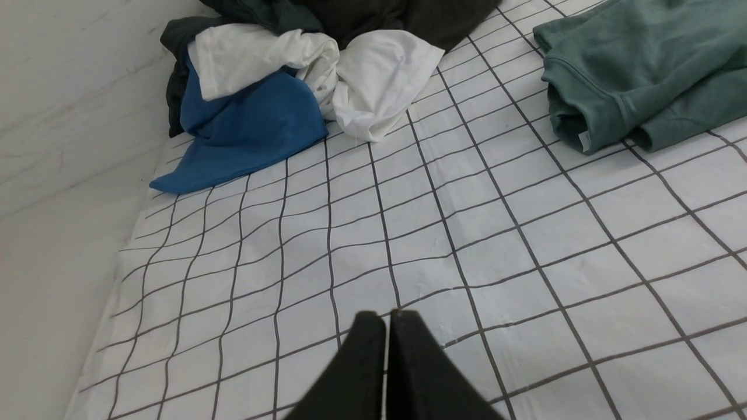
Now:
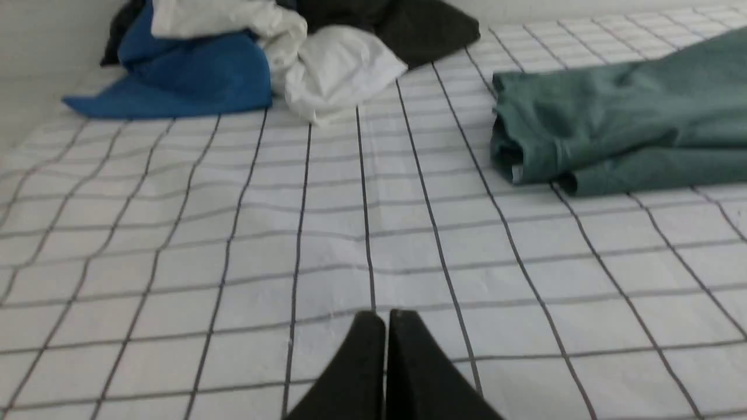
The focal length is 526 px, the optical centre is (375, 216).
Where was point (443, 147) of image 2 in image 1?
[502, 129]
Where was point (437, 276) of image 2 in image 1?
[533, 278]
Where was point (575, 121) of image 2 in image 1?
[631, 66]
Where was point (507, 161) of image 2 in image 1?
[572, 129]
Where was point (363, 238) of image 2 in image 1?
[450, 254]
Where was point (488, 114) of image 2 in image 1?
[539, 77]
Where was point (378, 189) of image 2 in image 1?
[450, 196]
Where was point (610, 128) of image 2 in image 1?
[670, 64]
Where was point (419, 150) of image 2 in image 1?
[479, 139]
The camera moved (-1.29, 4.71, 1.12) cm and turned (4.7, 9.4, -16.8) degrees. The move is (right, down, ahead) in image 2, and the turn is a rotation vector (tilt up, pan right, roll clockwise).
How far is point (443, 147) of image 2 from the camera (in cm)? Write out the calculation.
Same point in image 1: (502, 129)
Lens distortion: small
With the camera's turn undone = (502, 129) rotated by (-4.7, -9.4, 16.8) degrees = (427, 201)
Disparity in y = 201 - 147 = 54 px
Pixels from centre = 201 - 216 = -15 px
Depth = (focal length · move down - pixels from centre · move ahead) / disparity = (526 · 4.71 - (-15) · 1.12) / 54 = (2477.46 - (-16.8)) / 54 = 2494.26 / 54 = 46.2 cm
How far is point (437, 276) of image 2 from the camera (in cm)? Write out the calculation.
Same point in image 1: (533, 278)
Lens distortion: small
With the camera's turn undone = (533, 278) rotated by (-4.7, -9.4, 16.8) degrees = (415, 349)
Disparity in y = 349 - 276 = 73 px
Pixels from centre = 349 - 216 = 133 px
Depth = (focal length · move down - pixels from centre · move ahead) / disparity = (526 · 4.71 - 133 · 1.12) / 73 = (2477.46 - 148.96) / 73 = 2328.5 / 73 = 31.9 cm
